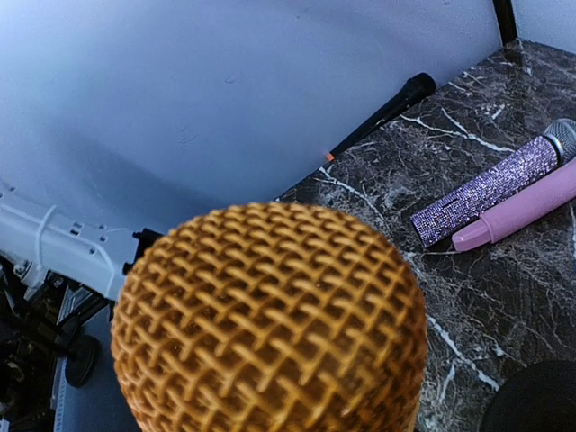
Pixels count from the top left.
I'm checking: point (306, 155) further than 30 cm from the camera? Answer yes or no.
Answer: yes
what is distance of point (215, 166) to the camera
(in centimeters)
Answer: Depth: 49.2 cm.
Looking at this photo, what's the depth of point (456, 331)? (in centimeters)
Answer: I'd estimate 22.7 cm.
